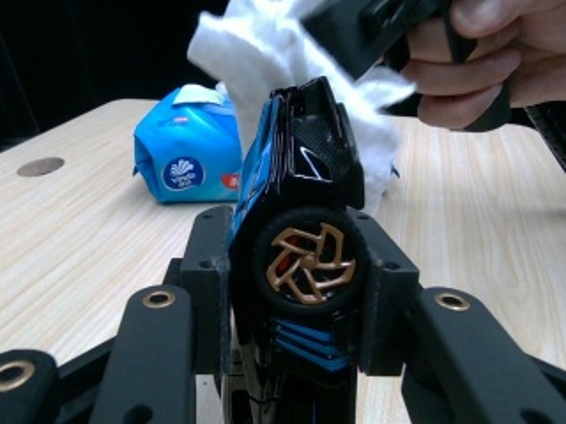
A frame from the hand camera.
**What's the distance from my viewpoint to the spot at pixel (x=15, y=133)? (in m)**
Somewhere near 1.824 meters.

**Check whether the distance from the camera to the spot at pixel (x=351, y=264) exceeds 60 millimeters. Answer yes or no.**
Yes

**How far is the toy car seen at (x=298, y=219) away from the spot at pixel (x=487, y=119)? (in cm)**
It comes to 16.7 centimeters.

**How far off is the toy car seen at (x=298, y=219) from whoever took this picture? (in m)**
Estimated at 0.080 meters.

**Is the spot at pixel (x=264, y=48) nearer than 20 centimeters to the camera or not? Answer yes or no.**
Yes

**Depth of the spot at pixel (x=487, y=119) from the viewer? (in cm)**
20.4 centimeters, roughly.

